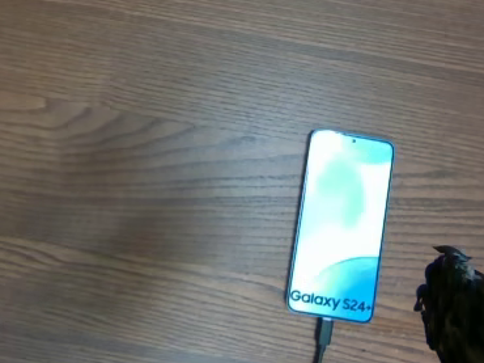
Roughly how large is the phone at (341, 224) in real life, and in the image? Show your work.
Actual span ≈ 15.7 cm
Edges: (328, 316), (354, 135)
Span in pixels = √((354 - 328)² + (316 - 135)²) = 183 px
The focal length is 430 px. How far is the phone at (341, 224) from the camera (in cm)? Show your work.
Distance = focal length × actual span / span in pixels = 430 × 15.7 / 183 = 36.9 cm
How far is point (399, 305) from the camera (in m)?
0.37
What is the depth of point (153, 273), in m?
0.36
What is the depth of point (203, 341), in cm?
36.1
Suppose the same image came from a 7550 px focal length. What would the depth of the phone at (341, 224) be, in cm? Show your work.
Distance = focal length × actual span / span in pixels = 7550 × 15.7 / 183 = 647.7 cm
